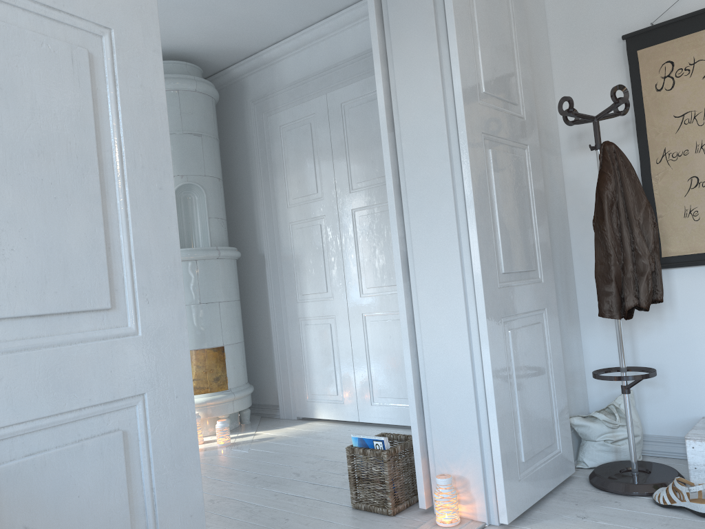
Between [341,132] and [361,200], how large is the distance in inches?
20.1

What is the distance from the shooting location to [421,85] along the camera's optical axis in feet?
7.87

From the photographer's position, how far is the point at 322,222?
4.38 meters

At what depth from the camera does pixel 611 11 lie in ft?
9.84

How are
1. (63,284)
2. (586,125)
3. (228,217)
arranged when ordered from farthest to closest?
(228,217) → (586,125) → (63,284)

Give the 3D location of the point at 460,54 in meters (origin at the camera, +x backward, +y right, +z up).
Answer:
(-2.29, 0.41, 0.83)

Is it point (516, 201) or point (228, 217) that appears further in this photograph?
point (228, 217)

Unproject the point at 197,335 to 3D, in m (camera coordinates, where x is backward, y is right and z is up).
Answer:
(-4.29, -1.09, -0.42)

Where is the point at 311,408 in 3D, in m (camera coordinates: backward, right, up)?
(-4.53, -0.30, -0.99)

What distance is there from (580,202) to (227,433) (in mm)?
2587

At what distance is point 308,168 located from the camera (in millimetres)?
4440

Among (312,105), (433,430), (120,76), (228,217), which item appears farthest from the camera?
(228,217)

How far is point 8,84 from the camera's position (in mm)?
1014

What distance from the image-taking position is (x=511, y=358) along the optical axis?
7.83 ft

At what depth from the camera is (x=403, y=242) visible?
8.26 ft

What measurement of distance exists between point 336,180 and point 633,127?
1.98 metres

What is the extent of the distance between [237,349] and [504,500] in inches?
105

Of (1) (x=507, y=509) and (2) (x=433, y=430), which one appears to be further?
(2) (x=433, y=430)

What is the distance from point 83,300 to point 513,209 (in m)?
1.85

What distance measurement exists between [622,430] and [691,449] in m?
0.36

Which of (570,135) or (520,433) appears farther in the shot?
(570,135)

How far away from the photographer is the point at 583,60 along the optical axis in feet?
10.2

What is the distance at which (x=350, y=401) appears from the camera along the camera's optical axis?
4277mm
